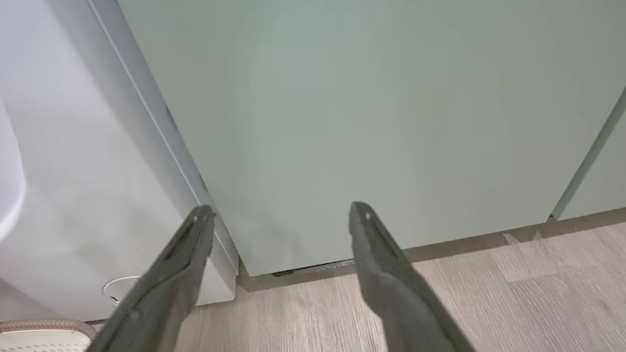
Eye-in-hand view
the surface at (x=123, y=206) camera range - 31.5 cm.
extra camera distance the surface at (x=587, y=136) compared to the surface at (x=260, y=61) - 12.8 cm.
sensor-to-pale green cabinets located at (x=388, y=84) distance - 27.7 cm.
